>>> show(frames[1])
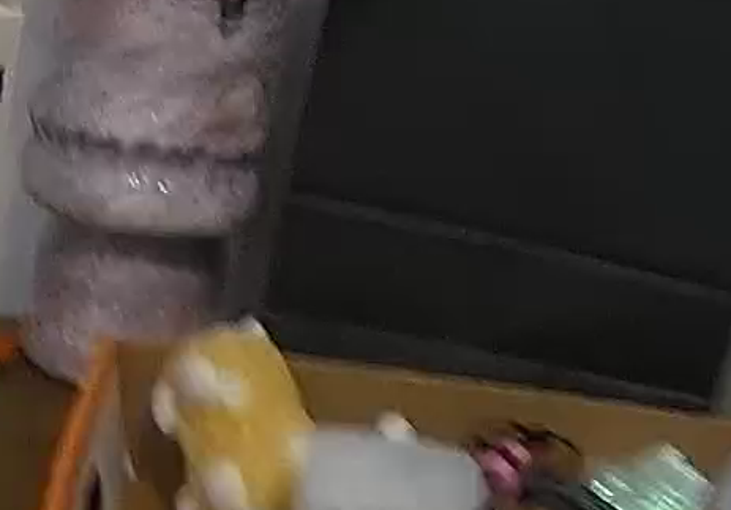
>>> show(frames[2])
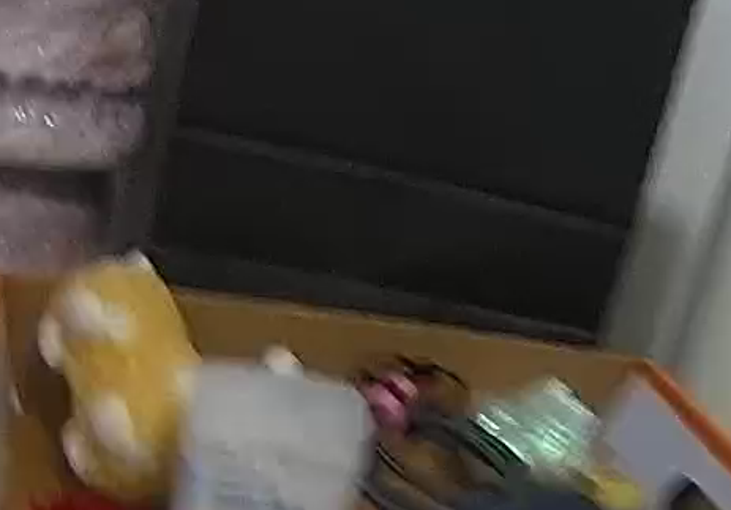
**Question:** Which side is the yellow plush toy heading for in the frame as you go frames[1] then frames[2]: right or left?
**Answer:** left

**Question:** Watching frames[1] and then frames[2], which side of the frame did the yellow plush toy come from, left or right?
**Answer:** right

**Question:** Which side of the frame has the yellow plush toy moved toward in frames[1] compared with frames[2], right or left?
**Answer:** right

